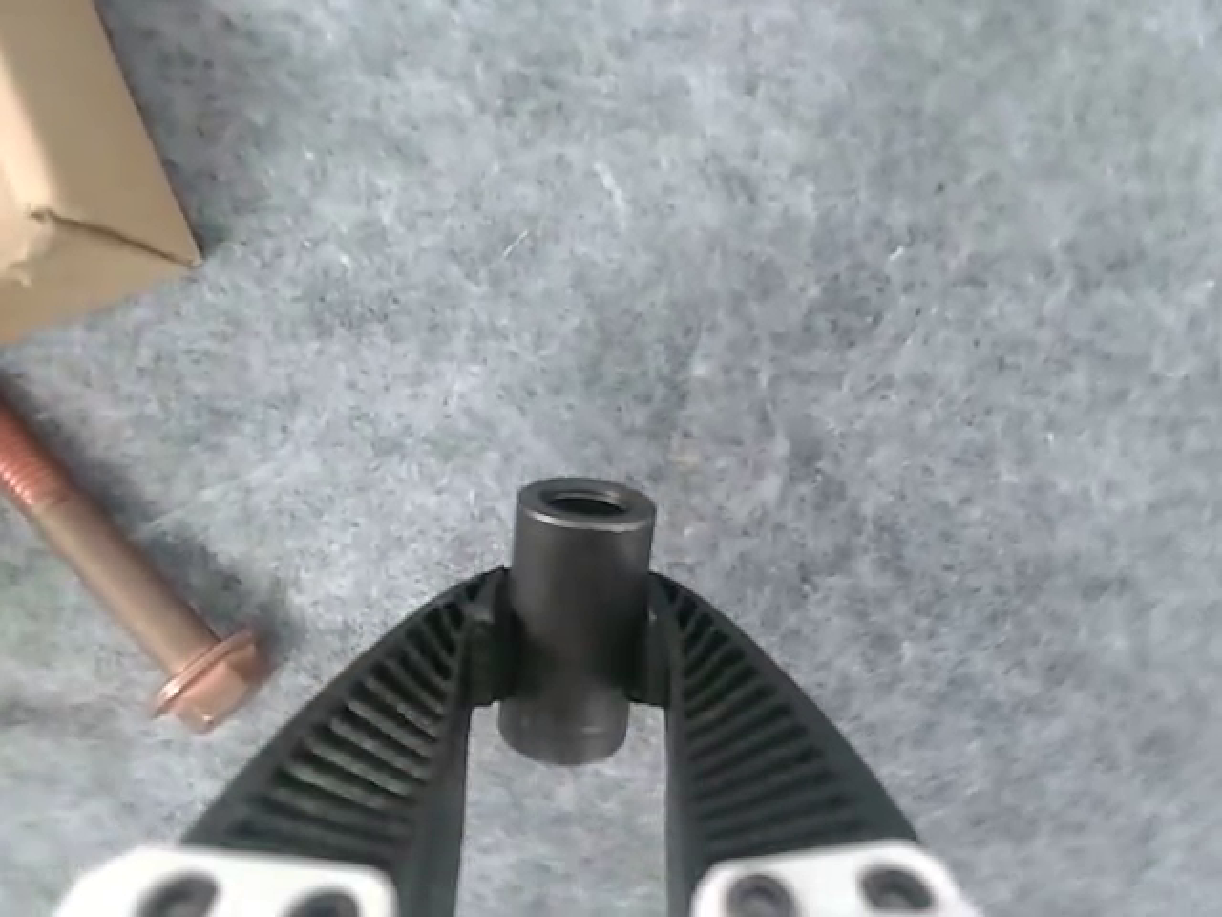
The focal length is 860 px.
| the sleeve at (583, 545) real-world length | 4.1 centimetres. |
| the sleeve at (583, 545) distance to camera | 11.5 centimetres. |
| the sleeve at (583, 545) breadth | 1.9 centimetres. |
